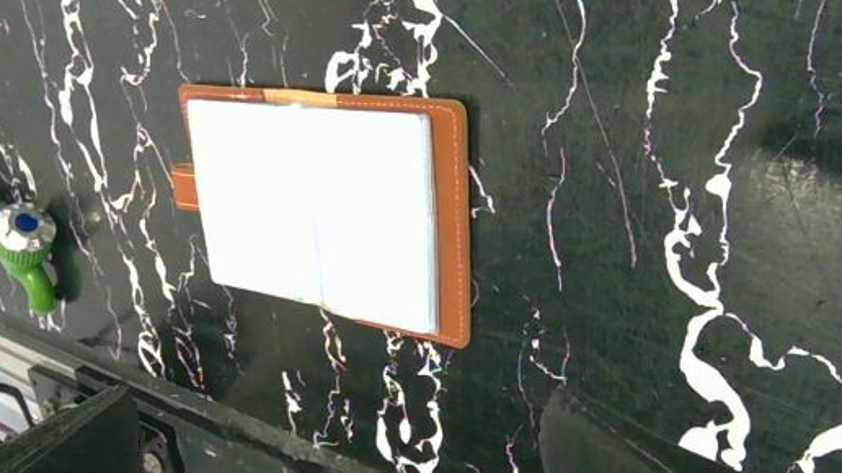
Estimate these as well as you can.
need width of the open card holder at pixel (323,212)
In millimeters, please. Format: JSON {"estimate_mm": 100}
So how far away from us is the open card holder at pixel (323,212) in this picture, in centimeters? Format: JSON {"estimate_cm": 31.1}
